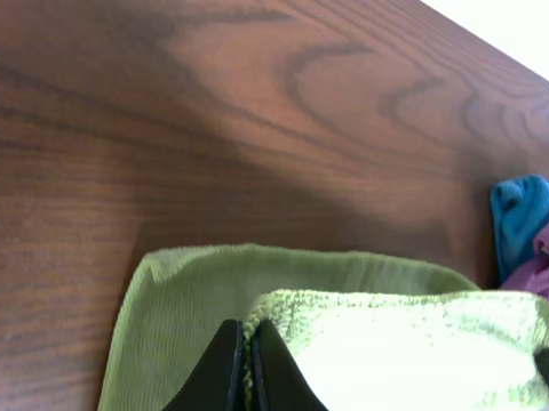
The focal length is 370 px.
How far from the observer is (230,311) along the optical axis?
192mm

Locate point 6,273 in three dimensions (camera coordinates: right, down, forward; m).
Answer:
(-0.100, 0.025, 0.130)

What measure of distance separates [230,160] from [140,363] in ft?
0.355

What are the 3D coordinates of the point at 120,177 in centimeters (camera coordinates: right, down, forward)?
(-6.8, -1.2, 16.0)

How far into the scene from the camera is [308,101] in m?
0.239

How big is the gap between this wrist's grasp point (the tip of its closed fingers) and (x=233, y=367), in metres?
0.027

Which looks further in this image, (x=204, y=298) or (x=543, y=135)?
(x=543, y=135)

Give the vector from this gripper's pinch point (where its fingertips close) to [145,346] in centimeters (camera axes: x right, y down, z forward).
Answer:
(-4.9, 3.0, 6.7)

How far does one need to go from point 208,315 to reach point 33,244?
0.283 feet

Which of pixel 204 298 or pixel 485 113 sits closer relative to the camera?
pixel 204 298

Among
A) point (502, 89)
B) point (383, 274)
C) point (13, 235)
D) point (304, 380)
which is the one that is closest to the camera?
point (304, 380)

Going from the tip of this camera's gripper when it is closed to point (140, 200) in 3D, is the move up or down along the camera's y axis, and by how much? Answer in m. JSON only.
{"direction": "up", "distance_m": 0.036}

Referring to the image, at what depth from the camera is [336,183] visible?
255mm

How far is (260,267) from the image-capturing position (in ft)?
0.679

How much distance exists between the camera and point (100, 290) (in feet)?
0.499

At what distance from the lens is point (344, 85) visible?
0.264 meters

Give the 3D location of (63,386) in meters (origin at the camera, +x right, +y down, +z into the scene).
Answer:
(-0.085, 0.073, 0.142)

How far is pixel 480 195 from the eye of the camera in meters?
0.406

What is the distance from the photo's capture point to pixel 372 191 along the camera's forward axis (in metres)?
0.281

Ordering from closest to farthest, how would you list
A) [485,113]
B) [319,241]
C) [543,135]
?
1. [319,241]
2. [485,113]
3. [543,135]

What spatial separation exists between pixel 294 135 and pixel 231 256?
0.282 feet

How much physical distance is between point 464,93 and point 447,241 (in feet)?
0.506

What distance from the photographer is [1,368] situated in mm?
128

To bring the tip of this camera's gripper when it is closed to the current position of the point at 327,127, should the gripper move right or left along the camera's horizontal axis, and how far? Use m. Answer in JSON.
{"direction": "right", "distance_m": 0.044}

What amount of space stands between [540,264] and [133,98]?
413mm

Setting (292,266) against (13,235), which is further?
(292,266)

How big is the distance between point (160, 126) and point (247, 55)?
0.071 meters
